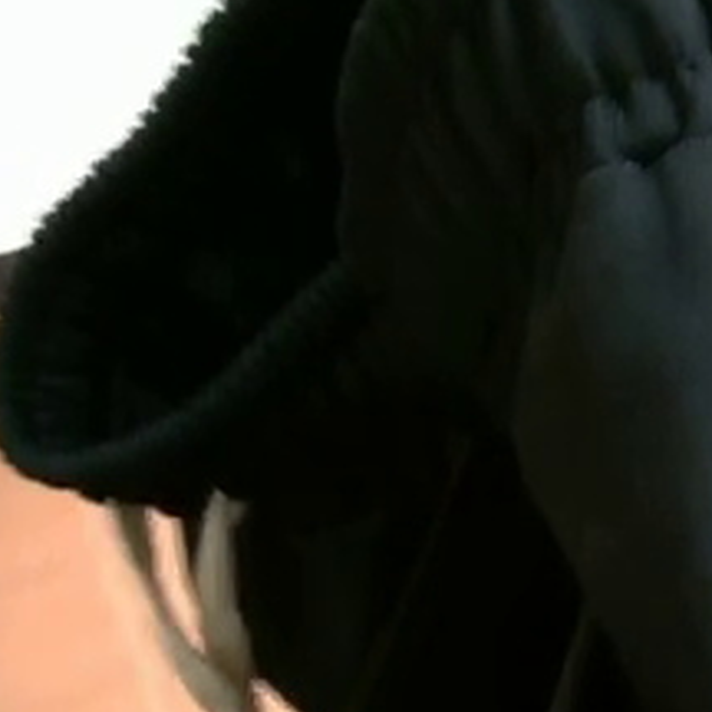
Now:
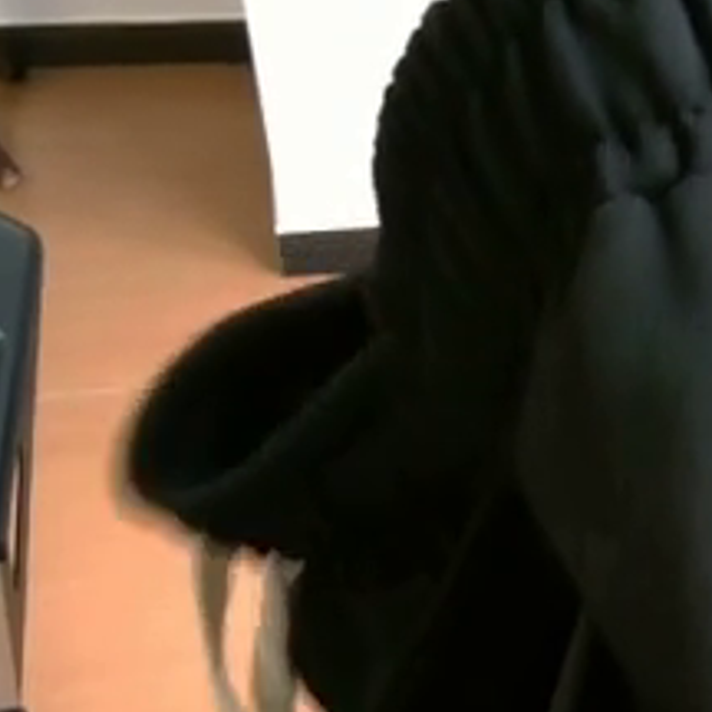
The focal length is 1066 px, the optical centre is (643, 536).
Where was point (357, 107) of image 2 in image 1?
[7, 101]
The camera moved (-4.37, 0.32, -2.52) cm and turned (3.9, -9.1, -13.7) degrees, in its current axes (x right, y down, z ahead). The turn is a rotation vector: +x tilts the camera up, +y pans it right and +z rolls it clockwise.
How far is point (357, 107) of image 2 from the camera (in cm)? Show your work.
Same point in image 1: (7, 101)
Lens distortion: too large to triangulate
Depth ≈ 165.6 cm
